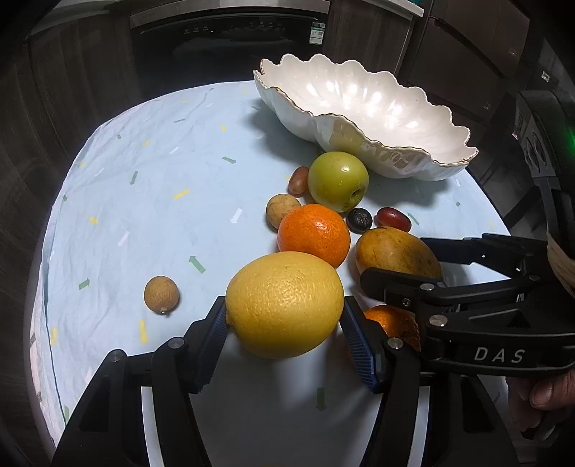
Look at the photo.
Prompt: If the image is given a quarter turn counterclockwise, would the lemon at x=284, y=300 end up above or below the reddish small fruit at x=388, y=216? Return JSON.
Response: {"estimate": "below"}

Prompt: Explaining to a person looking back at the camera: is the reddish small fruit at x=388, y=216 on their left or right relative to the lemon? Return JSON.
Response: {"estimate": "left"}

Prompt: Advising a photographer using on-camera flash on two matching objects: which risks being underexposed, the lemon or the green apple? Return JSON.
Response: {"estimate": "the green apple"}

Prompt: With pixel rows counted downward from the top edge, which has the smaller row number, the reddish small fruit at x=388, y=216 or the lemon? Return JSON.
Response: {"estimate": "the reddish small fruit"}

